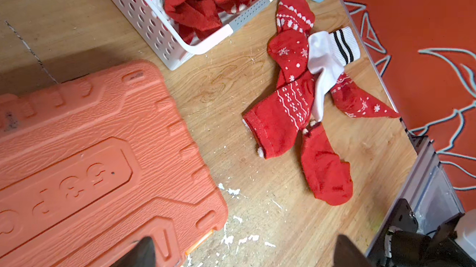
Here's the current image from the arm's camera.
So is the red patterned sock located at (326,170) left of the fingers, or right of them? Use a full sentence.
From the hand's current position, the red patterned sock located at (326,170) is to the right.
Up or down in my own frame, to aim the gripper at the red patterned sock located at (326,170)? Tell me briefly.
Move the gripper down.
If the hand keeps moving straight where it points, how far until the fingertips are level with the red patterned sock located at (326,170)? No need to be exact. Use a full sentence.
Projected onto the approach axis, the distance from the fingertips to the red patterned sock located at (326,170) comes to 26 cm.
